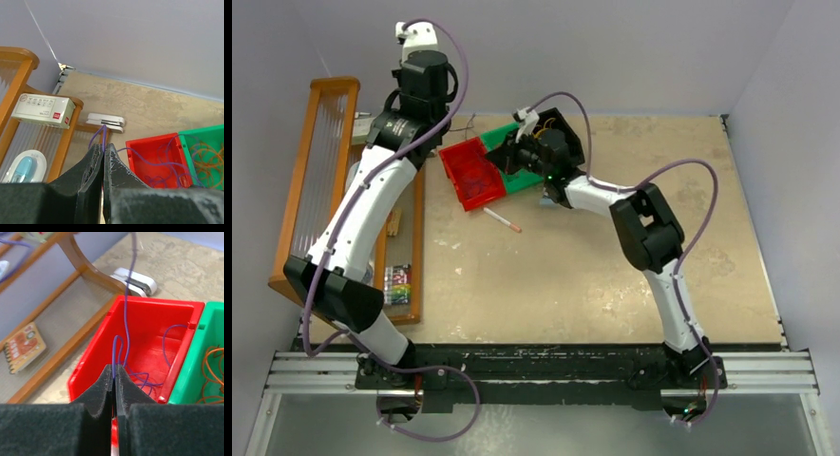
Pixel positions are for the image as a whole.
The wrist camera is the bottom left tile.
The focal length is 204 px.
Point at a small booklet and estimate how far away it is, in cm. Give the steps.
Position in the image: (24, 346)
Opposite edges: (7, 361), (40, 334)
Span in pixels = sqrt((40 - 7)**2 + (361 - 334)**2) = 43 px
Actual span ~ 8.3 cm
Distance = focal length * actual span / span in pixels = 204 * 8.3 / 43 = 39.4 cm
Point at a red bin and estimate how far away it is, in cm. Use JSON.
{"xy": [150, 327], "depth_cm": 30.4}
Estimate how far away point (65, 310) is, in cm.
45.1
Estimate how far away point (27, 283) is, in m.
0.495
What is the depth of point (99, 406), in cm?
7.5
